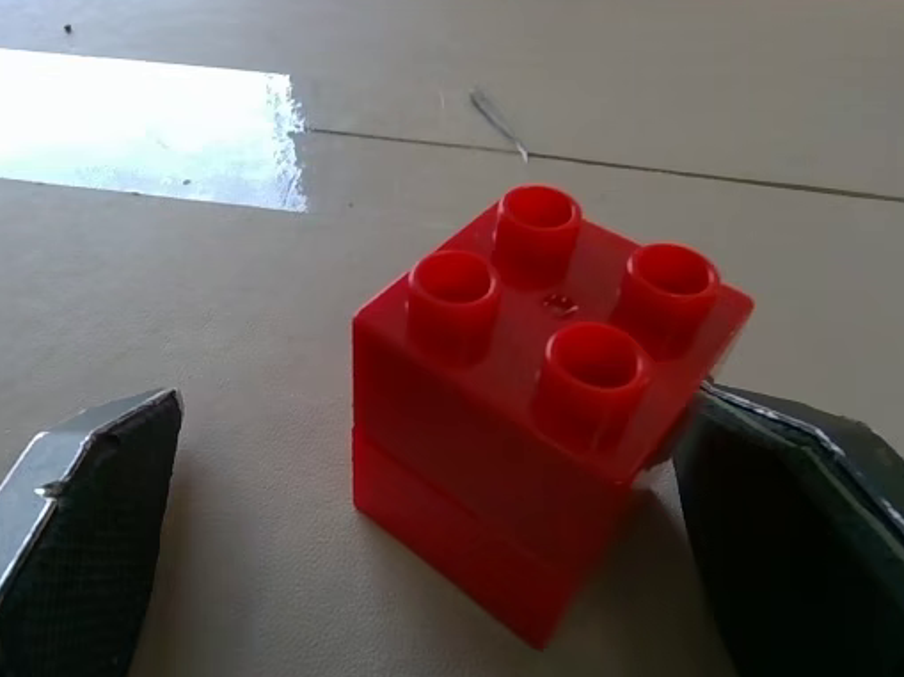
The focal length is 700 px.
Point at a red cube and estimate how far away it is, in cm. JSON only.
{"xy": [533, 363], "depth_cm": 7.5}
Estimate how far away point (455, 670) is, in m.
0.084
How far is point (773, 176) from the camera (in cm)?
14.5
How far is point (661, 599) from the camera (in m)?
0.090
